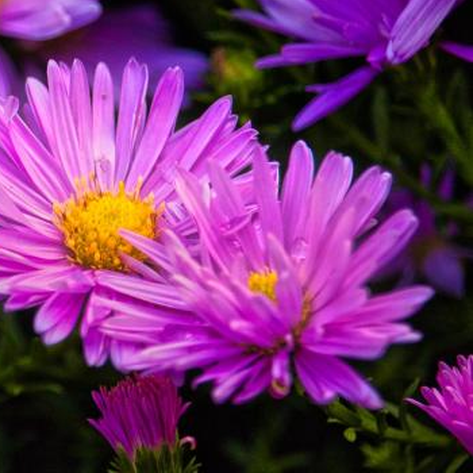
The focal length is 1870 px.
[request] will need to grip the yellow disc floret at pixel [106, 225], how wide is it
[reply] about 1.1 centimeters
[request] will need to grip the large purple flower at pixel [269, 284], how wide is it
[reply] about 3.0 centimeters
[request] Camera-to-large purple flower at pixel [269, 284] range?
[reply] about 18.7 centimeters
